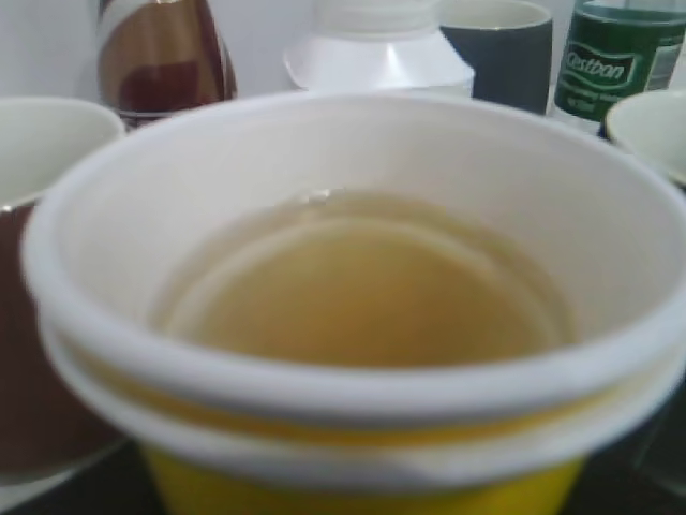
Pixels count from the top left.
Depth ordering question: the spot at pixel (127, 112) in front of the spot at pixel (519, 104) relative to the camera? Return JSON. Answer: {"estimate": true}
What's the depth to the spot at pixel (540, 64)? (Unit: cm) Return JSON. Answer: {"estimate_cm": 26.0}
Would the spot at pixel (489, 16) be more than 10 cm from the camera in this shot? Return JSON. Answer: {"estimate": true}
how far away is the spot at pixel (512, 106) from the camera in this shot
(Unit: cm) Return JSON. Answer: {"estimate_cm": 25.9}
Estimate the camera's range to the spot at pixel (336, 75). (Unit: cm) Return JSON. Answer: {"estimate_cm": 15.2}
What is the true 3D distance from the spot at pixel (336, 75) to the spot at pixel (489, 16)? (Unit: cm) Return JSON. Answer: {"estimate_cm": 17.2}
